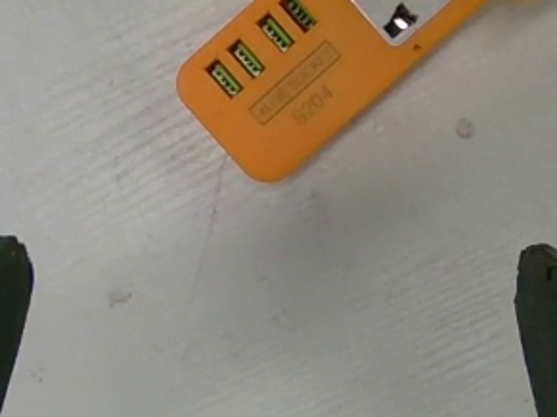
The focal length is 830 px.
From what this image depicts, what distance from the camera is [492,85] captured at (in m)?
0.288

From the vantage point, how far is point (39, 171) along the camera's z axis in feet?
0.982

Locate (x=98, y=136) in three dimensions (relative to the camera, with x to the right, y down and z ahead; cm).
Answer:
(-6.4, -2.6, 29.7)

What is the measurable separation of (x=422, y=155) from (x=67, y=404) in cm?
15.6

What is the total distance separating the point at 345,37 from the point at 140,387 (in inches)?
5.72

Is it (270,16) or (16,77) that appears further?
(16,77)

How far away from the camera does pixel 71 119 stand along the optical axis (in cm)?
29.7

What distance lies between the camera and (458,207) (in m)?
0.292

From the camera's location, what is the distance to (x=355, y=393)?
11.81 inches

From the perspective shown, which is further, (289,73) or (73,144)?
(73,144)

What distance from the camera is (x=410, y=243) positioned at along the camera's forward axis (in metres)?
0.294

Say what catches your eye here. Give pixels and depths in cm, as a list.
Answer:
- orange power strip (334, 48): 25.9 cm

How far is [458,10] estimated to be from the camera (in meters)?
0.257

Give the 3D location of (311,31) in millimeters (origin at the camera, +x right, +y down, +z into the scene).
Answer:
(10, -56, 259)

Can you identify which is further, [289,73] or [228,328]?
[228,328]

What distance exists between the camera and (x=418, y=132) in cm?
29.1

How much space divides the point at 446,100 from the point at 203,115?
87 mm

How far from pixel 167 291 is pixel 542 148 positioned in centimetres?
14.3
